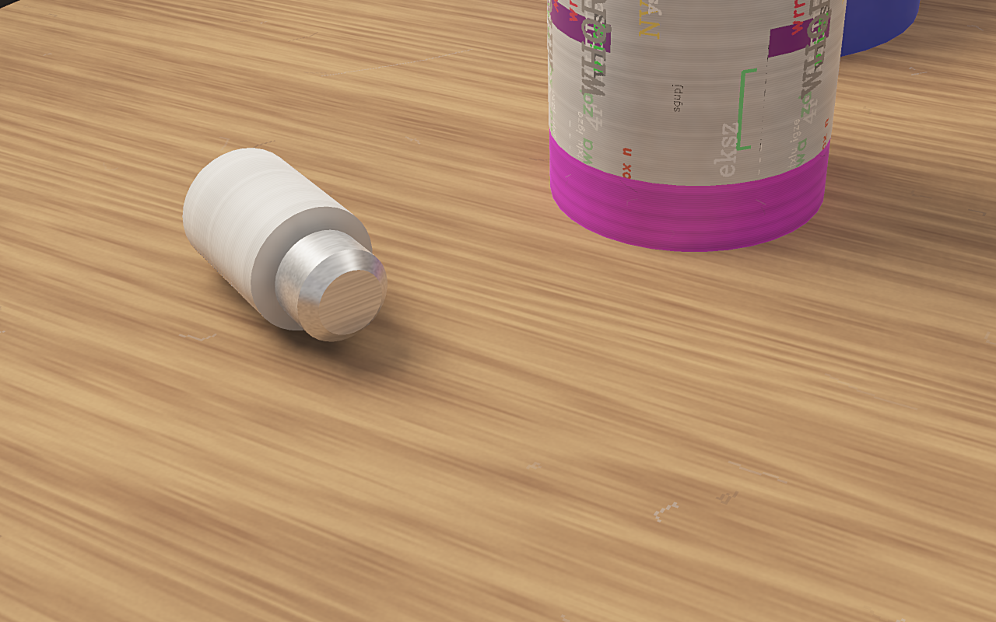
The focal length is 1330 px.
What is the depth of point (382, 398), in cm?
22.8
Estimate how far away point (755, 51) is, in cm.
24.4
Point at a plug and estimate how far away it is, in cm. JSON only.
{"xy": [285, 245], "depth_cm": 23.5}
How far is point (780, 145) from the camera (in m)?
0.257
